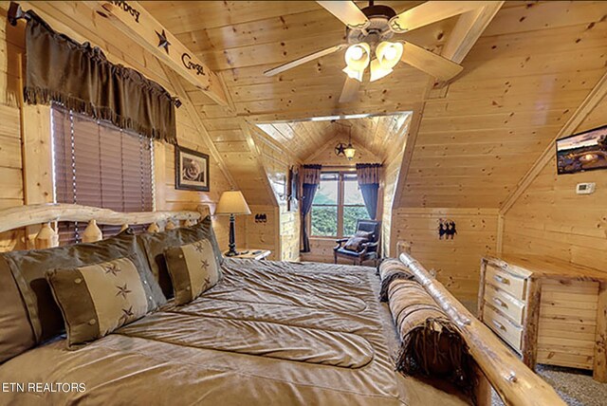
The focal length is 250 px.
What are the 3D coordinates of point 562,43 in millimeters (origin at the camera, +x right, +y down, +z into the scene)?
(1639, -1009, 1554)

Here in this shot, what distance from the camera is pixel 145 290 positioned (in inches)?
53.4

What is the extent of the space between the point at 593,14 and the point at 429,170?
2.52m

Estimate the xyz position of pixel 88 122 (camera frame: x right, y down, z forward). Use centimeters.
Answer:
(-142, -53, 162)

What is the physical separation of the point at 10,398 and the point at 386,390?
134cm

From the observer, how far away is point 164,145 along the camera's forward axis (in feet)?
7.42

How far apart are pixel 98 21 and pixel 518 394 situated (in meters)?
1.67

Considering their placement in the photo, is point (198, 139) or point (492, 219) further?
point (492, 219)

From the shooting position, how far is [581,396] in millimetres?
1721

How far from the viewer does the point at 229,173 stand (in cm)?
345

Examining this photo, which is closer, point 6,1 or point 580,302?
point 6,1

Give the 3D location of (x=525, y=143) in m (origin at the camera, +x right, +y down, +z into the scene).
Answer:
(2.24, -0.60, 2.48)

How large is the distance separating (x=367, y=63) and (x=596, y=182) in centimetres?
234

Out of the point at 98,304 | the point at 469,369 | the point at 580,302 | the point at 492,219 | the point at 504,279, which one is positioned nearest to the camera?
the point at 469,369

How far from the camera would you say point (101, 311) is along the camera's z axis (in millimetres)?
1116

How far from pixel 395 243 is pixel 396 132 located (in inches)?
63.5

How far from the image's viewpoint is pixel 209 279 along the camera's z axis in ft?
5.59

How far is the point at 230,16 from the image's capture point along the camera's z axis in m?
0.64

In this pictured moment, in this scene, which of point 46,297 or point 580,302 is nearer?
point 46,297

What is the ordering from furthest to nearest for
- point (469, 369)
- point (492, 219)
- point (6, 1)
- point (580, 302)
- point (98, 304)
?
point (492, 219) > point (580, 302) > point (98, 304) > point (469, 369) > point (6, 1)

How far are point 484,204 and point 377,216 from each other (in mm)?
2027

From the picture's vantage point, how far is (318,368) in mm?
928

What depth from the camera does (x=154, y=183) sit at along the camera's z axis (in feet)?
7.12
